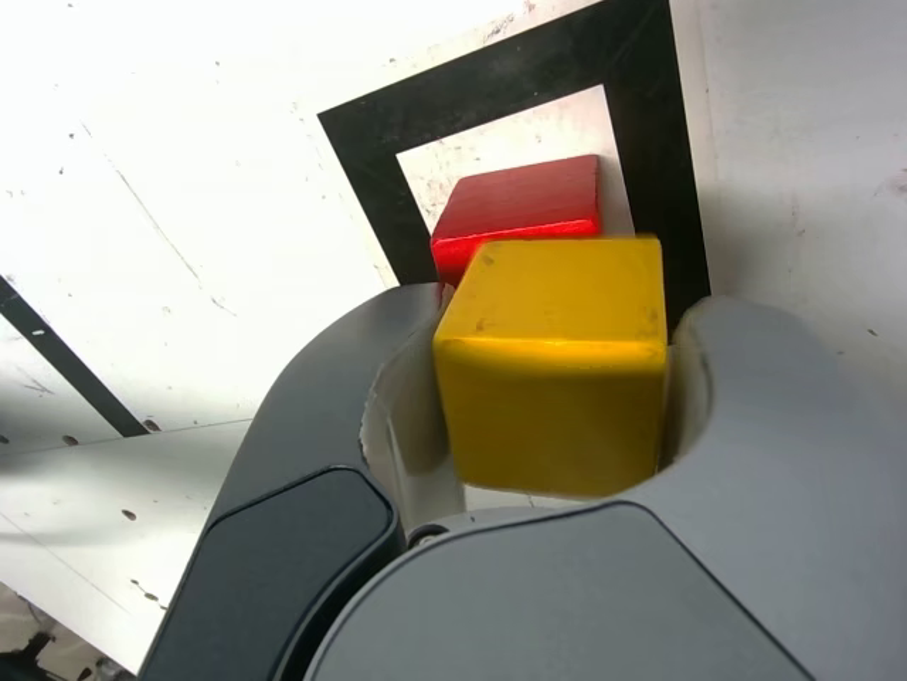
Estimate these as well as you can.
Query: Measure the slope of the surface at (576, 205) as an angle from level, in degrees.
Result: 90
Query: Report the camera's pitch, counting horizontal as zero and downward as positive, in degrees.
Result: 50
